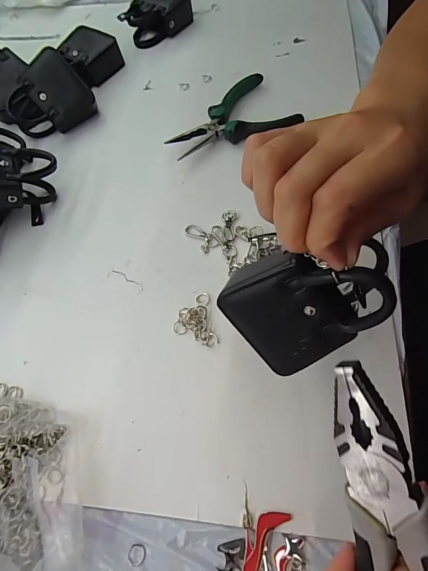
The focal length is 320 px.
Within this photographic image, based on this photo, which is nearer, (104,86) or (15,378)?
(15,378)

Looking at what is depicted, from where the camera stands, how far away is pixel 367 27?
0.423 meters

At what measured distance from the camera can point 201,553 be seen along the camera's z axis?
23.1cm

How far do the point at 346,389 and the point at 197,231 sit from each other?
0.739ft

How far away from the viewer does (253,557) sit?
22.3cm

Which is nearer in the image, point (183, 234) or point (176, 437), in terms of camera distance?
point (176, 437)

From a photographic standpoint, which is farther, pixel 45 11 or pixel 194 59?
pixel 45 11

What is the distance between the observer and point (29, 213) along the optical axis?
36.0cm

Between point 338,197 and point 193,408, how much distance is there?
20.5cm

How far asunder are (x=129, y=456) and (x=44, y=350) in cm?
12.4

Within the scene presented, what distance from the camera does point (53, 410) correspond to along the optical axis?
276 millimetres

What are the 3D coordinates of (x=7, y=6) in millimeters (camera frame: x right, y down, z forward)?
(-346, -468, 527)

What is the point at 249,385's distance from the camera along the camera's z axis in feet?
0.887

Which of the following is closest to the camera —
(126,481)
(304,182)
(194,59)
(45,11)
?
(304,182)

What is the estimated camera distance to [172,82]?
0.422 m

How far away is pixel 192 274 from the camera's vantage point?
1.040 ft

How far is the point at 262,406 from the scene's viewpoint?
0.263m

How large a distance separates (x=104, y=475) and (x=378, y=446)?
0.209 m

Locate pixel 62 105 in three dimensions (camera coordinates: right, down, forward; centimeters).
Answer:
(-18.8, -22.3, 39.2)

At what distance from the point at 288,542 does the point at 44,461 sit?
0.192m

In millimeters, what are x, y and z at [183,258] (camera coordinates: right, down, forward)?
(-31, -28, 324)

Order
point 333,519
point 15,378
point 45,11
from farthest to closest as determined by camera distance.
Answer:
point 45,11, point 15,378, point 333,519

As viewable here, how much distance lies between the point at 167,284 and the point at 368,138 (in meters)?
0.216
